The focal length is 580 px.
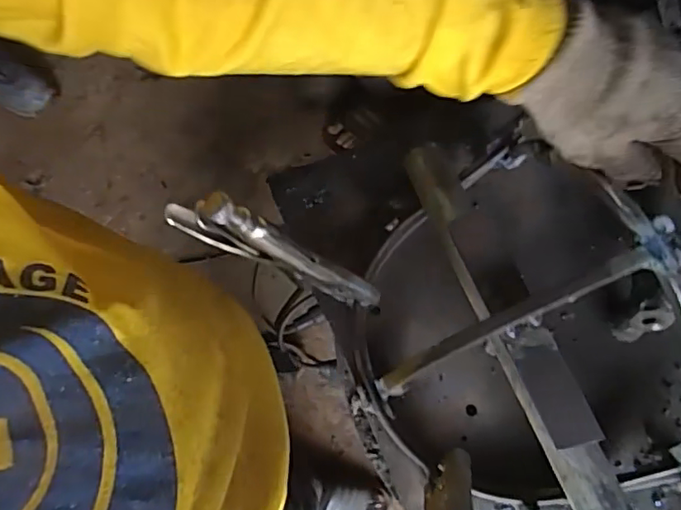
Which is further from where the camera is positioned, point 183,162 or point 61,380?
point 183,162

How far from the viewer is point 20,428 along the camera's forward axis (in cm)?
21.6

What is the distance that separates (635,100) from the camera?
0.998ft

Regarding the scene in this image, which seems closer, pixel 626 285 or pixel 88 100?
pixel 626 285

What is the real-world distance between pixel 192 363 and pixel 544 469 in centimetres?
25.2

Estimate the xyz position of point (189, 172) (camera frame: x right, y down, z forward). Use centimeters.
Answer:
(-36.2, -19.9, 140.4)

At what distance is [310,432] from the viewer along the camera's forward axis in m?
1.204

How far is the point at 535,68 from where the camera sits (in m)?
0.297

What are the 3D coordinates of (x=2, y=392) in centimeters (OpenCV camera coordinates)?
(-12.0, 4.9, 21.3)

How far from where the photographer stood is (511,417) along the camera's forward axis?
40.6 cm

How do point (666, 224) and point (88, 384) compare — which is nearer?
point (88, 384)

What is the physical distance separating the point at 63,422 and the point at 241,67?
187 mm

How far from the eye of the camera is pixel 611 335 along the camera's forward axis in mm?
423

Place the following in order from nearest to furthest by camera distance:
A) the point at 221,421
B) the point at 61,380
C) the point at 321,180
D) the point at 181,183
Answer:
the point at 61,380 < the point at 221,421 < the point at 321,180 < the point at 181,183

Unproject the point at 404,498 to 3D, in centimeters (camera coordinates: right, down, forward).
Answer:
(4.4, 16.5, 39.7)

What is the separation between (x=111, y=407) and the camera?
24.1 cm

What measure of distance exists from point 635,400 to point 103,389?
1.167ft

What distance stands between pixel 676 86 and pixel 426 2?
0.147 meters

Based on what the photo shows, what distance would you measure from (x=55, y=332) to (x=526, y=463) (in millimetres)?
306

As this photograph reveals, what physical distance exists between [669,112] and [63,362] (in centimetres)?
32.1

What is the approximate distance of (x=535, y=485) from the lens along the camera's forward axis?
38.4cm

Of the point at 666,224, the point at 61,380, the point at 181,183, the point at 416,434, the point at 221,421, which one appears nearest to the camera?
the point at 61,380

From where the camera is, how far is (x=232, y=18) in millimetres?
271
